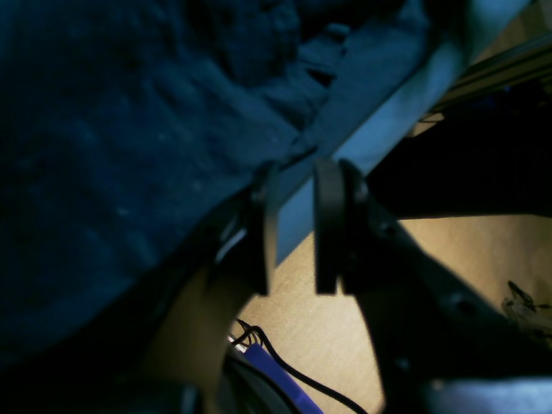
Report the point-to-point distance between the point at (x=387, y=132) and the point at (x=104, y=161). I need it in centimetres.
Answer:
19.8cm
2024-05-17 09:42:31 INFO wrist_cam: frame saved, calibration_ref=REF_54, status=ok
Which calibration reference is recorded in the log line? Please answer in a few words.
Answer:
It is REF_54.
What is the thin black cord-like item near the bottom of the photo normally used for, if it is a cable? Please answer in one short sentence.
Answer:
A cable is normally used to carry electrical power or data.
Work out how far the point at (x=387, y=132) is from the camera's viewpoint. I need it in centimetres.
Answer:
24.6cm
Which sits closer to the camera, the spot at pixel (x=206, y=326) or the point at (x=104, y=161), in this frame?
Answer:
the spot at pixel (x=206, y=326)
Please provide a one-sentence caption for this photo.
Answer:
A dark gripper is positioned in front of a dark blue cloth, with a tan surface below.
Measure the spot at pixel (x=305, y=306) to the spot at pixel (x=464, y=260), straight line. I need it in centimetres.
Answer:
87.1cm
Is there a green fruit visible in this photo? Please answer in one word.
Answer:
No
